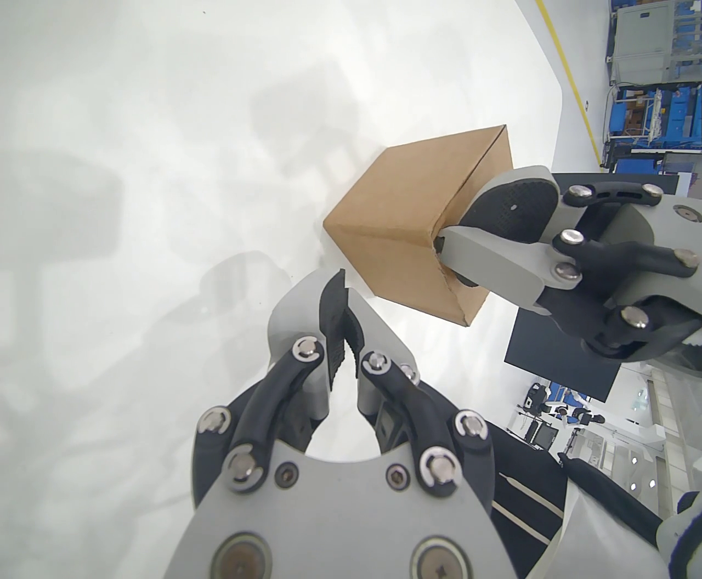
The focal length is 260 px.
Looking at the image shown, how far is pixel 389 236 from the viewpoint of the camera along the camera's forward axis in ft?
0.442

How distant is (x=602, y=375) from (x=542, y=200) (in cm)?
111.2

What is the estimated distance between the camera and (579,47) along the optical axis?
2.492 m

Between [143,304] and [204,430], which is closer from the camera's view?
[204,430]

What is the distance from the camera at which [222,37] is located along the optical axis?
0.112 metres

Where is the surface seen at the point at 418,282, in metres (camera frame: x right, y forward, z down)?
(0.045, 0.155, -0.006)

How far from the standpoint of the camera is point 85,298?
103 millimetres

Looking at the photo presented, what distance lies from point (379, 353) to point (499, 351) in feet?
1.752

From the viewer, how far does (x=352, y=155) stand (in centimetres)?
17.5

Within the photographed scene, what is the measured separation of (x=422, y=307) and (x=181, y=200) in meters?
0.153

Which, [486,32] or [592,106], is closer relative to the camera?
[486,32]

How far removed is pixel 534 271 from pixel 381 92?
6.39 inches

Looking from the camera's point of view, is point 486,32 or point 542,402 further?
point 542,402

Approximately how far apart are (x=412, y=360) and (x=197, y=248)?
4.42 inches

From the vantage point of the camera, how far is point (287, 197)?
152 millimetres

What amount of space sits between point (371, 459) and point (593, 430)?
7.523m

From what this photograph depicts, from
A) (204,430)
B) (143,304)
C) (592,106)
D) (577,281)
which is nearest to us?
(204,430)

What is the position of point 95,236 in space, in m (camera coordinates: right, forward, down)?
(-0.100, 0.101, -0.023)

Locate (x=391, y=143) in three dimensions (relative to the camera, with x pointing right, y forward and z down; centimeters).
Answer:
(3.7, 19.5, -11.3)

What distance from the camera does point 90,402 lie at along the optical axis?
0.364ft

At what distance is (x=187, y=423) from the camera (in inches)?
5.65

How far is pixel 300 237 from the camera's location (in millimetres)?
165

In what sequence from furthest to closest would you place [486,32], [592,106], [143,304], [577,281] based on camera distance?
1. [592,106]
2. [486,32]
3. [143,304]
4. [577,281]
